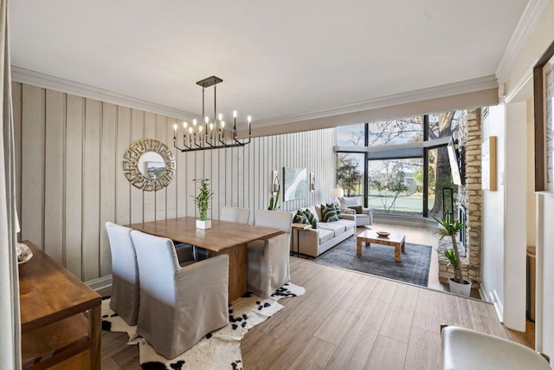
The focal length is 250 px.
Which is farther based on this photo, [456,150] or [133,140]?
[456,150]

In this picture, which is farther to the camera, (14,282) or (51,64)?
(51,64)

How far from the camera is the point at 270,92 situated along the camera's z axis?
296 cm

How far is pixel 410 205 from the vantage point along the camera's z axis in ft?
25.6

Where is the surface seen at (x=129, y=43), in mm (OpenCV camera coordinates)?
(-1145, -1095, 1913)

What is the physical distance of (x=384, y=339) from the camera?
211 cm

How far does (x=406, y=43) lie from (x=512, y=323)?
2.64 meters

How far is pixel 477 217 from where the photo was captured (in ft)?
11.5

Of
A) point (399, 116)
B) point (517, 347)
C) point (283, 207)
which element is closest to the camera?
point (517, 347)

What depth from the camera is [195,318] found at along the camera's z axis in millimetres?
1986

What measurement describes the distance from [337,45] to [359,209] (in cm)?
641

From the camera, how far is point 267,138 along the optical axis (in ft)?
17.6

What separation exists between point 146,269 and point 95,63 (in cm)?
189

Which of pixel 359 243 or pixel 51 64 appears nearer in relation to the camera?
pixel 51 64

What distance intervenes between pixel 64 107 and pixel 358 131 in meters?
8.04

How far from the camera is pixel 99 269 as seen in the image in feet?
9.87

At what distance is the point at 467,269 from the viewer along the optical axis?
3.42 metres

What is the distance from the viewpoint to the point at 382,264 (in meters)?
4.17

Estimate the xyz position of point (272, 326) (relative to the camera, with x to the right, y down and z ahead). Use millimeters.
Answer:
(-44, 1306, 2281)

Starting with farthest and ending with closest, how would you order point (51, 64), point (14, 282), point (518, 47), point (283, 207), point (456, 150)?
point (283, 207) > point (456, 150) > point (51, 64) > point (518, 47) > point (14, 282)

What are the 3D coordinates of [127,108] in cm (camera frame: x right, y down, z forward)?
(-192, -98, 317)

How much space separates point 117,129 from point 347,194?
7.38 m

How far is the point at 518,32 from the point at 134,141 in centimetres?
390
